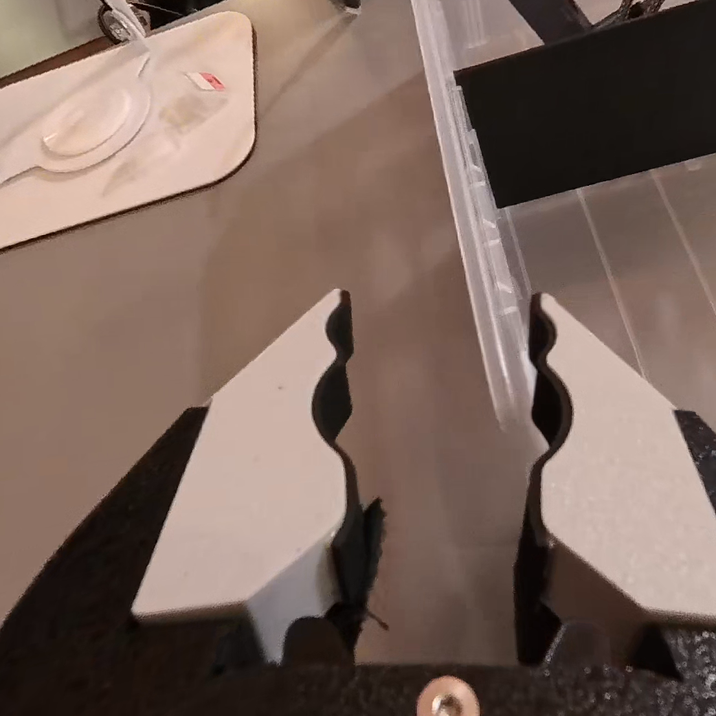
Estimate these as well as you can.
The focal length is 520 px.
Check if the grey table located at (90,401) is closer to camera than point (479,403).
no

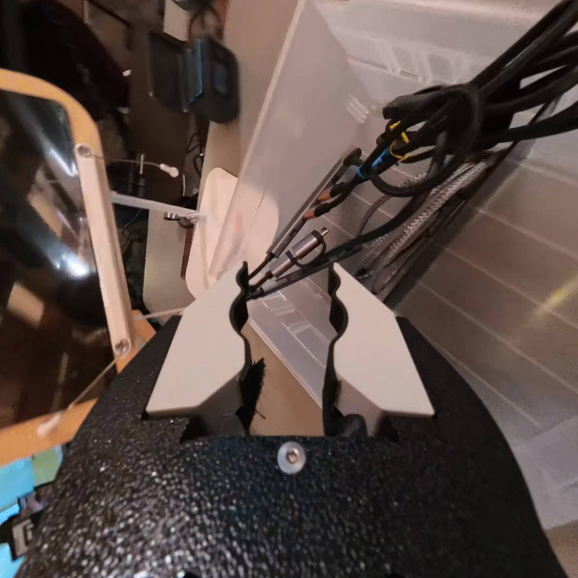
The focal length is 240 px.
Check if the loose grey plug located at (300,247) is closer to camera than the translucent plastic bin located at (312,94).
yes

